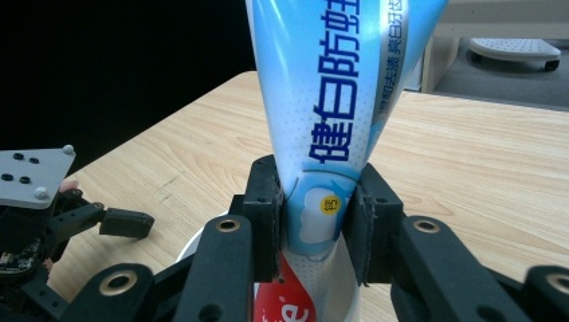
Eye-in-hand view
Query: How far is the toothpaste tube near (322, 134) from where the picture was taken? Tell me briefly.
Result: 7.4 centimetres or so.
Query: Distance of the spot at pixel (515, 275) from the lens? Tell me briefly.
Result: Depth: 18.6 centimetres.
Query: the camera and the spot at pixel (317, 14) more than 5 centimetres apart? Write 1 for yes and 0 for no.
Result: 1
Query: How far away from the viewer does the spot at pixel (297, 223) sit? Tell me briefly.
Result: Looks like 8.3 centimetres.
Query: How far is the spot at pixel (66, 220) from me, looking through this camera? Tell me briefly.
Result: Its depth is about 21.7 centimetres.
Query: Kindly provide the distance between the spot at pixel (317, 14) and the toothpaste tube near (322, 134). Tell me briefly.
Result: Straight line: 2.8 centimetres.
